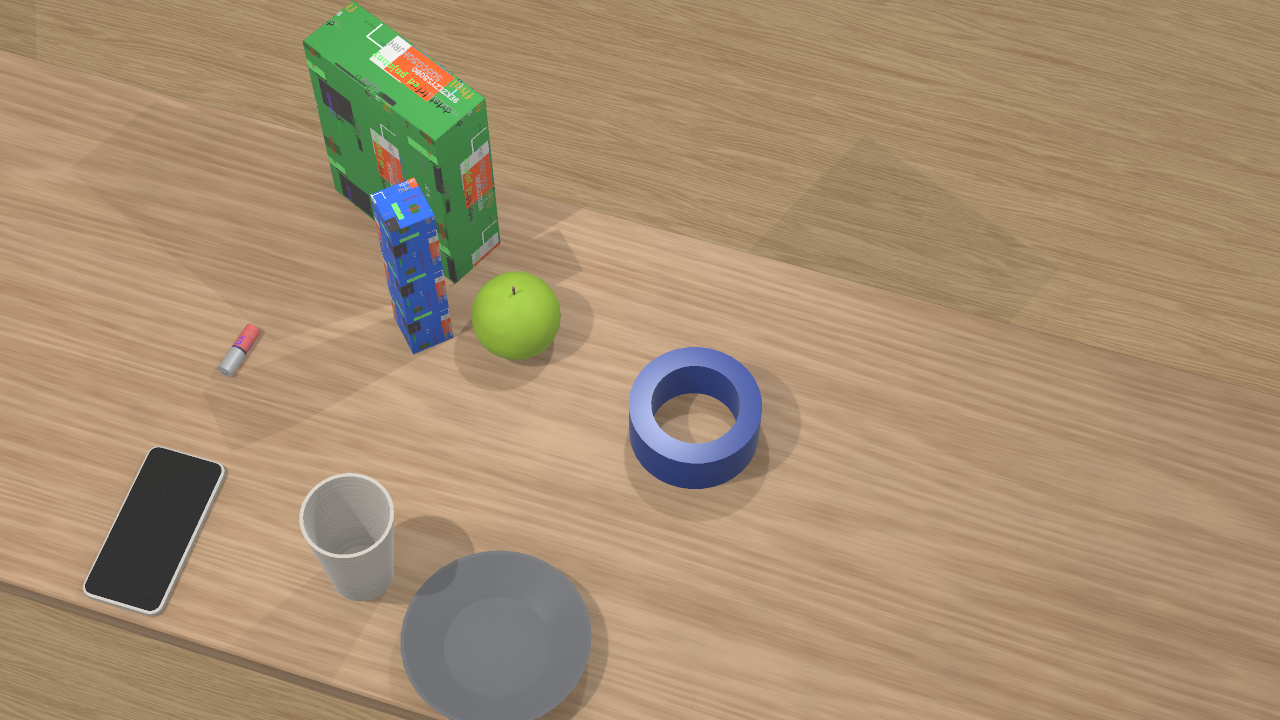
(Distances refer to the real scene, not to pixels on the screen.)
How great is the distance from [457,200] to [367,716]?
1.05m

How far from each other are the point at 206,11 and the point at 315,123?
28.9 cm

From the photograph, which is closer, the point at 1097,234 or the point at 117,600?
the point at 117,600

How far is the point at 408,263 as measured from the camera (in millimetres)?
1687

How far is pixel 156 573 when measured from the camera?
1690 mm

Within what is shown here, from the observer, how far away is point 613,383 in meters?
1.79

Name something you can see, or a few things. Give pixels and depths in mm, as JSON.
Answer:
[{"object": "cup", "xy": [351, 528], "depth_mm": 1684}, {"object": "battery", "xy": [239, 350], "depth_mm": 1794}]

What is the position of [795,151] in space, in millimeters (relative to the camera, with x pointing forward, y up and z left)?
(3044, 314, -234)

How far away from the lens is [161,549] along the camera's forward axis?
1.70m

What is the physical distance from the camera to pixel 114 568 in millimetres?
1693

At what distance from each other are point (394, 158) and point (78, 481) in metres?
0.39

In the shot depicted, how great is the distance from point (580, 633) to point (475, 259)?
15.12 inches

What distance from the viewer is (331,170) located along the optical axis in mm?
1870

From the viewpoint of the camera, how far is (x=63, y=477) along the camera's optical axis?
1745 millimetres

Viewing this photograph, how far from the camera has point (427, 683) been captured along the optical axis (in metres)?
1.63

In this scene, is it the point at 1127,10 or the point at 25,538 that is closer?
the point at 25,538

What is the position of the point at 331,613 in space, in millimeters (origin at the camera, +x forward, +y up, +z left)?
(1681, -211, 257)

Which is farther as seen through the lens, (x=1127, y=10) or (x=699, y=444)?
(x=1127, y=10)
